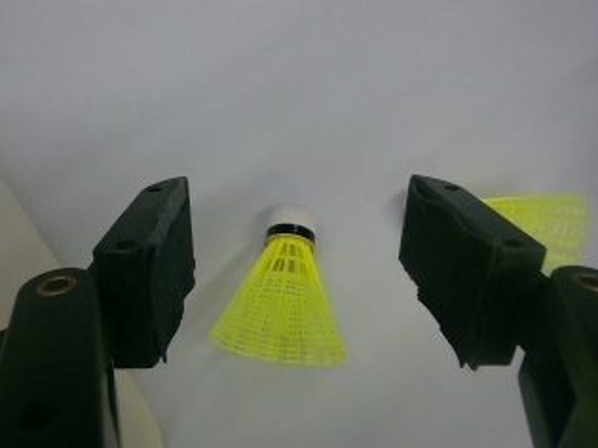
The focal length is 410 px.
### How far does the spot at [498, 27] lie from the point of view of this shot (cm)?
29.6 cm

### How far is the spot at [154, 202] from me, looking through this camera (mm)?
92 mm

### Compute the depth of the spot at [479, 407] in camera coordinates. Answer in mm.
241 mm

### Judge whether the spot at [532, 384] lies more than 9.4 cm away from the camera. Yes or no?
no

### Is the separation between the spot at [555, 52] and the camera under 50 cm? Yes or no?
yes

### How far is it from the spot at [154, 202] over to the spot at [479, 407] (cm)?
22.9 cm

